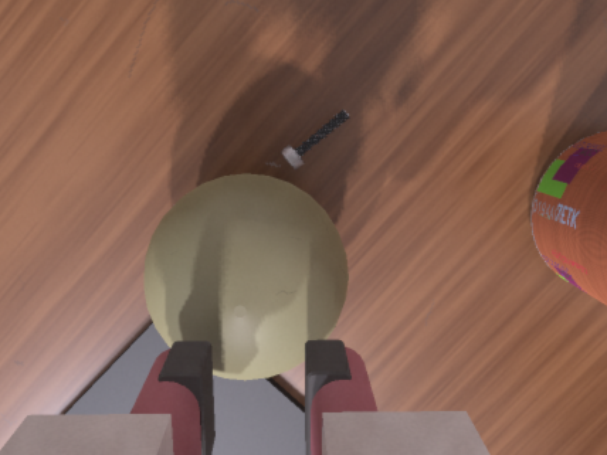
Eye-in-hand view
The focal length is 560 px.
Query: What is the up/down distance the TCP must travel in the tool frame to align with the ball at column 247, row 274? No need to be exact.
Result: Up 25 mm.
Query: How far does the hand have to reach forward to get level with the bolt at column 312, row 141? No need to be exact.
Result: Approx. 58 mm.
Query: Is the surface at column 39, row 326 at a distance of less than 70 mm from the tips of the gripper fingers? (Y/N)
Result: N.
Query: To get the bolt at column 312, row 141 straight ahead of the gripper, up or down in its camera view?
Result: Up.
Query: Gripper needs to go left or right to reach the bolt at column 312, row 141?
Result: Right.
